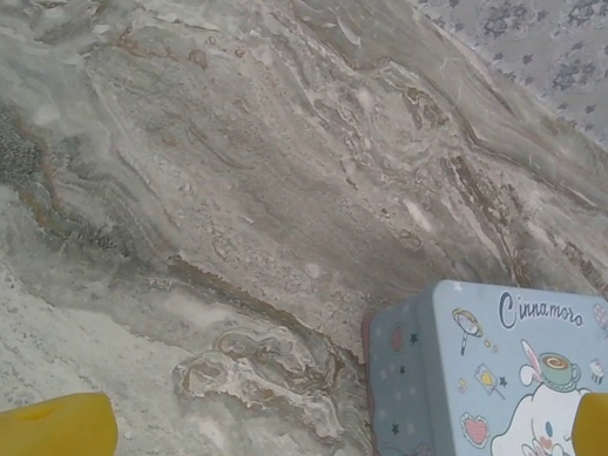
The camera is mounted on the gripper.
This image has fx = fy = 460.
<question>How far does the camera sit from the spot at [315, 165]?</question>
<answer>Approximately 334 mm.</answer>
<question>How far does the camera sit from the spot at [96, 351]?</question>
<answer>Approximately 224 mm.</answer>
<question>How far does the camera sit from the spot at [329, 131]?</question>
<answer>Approximately 354 mm.</answer>
<question>How far does the camera sit from the spot at [482, 195]?</question>
<answer>Approximately 418 mm.</answer>
<question>How far does the camera sit from the spot at [554, 2]?</question>
<answer>Approximately 472 mm.</answer>
<question>How far does the camera sit from the spot at [127, 165]?</question>
<answer>Approximately 268 mm.</answer>
<question>camera to the spot at [196, 198] distance pls</question>
<answer>Approximately 280 mm.</answer>
<question>If you measured straight from the spot at [196, 198] to the spot at [96, 351] with a ruler, what would you get?</question>
<answer>Approximately 102 mm.</answer>
